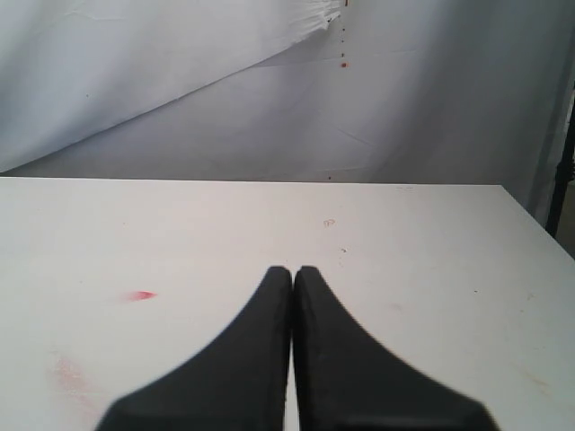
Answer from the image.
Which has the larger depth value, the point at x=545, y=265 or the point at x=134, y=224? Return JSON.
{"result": "point at x=134, y=224"}
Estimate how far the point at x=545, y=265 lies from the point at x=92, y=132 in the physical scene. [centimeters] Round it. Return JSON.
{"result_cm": 87}
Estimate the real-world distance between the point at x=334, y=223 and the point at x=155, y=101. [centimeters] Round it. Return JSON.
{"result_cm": 54}
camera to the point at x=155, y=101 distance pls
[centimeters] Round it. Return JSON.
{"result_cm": 93}
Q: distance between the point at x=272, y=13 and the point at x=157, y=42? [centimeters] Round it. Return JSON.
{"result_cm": 23}
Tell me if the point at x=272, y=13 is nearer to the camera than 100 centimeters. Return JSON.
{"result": true}
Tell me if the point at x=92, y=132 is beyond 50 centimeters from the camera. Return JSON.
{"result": true}
